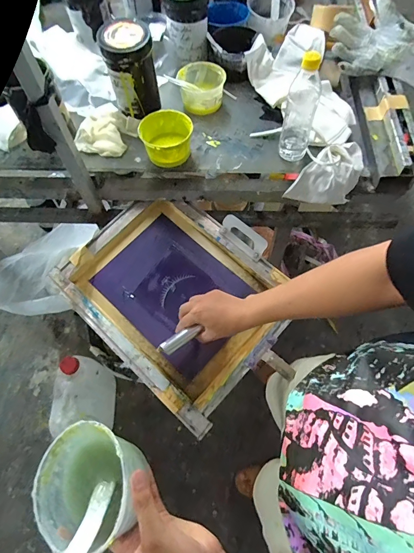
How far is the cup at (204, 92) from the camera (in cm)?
85.7
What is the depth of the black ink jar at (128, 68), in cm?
78.3
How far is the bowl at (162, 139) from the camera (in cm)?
76.9
